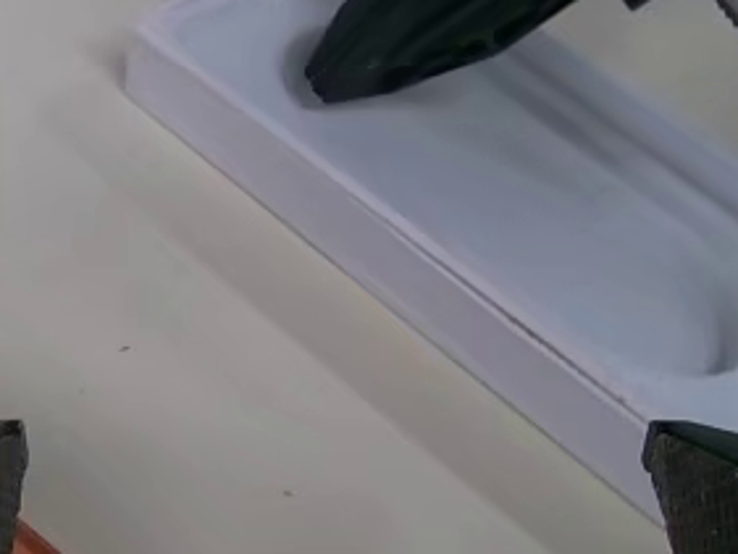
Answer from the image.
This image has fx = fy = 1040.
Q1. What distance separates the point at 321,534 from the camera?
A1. Roughly 0.19 meters from the viewpoint.

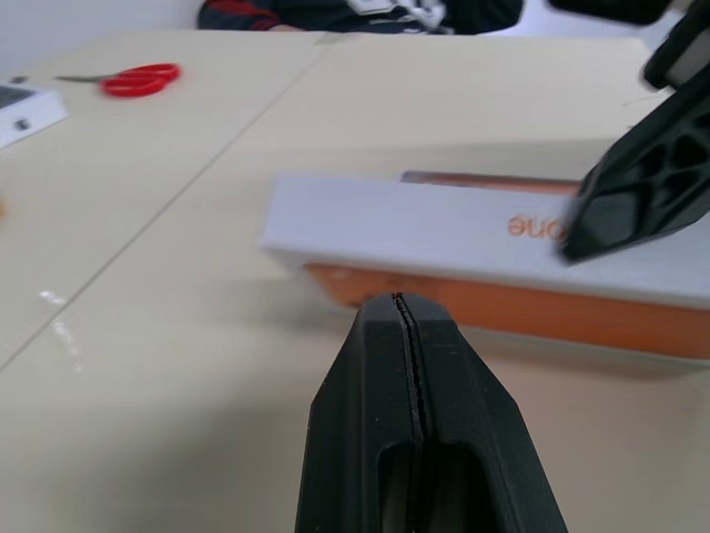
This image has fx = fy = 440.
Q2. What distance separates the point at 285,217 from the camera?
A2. Roughly 0.16 meters from the viewpoint.

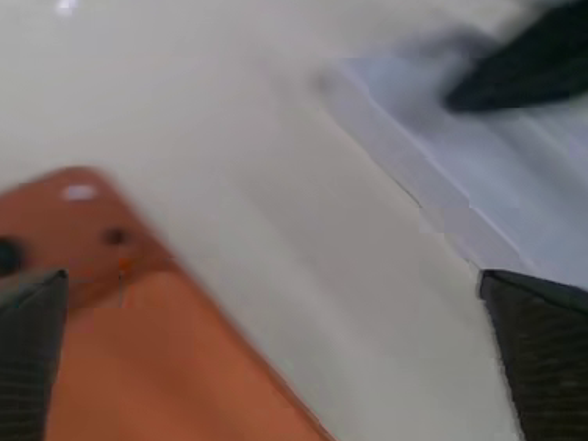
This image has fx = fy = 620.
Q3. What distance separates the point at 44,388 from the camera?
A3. Roughly 0.08 meters from the viewpoint.

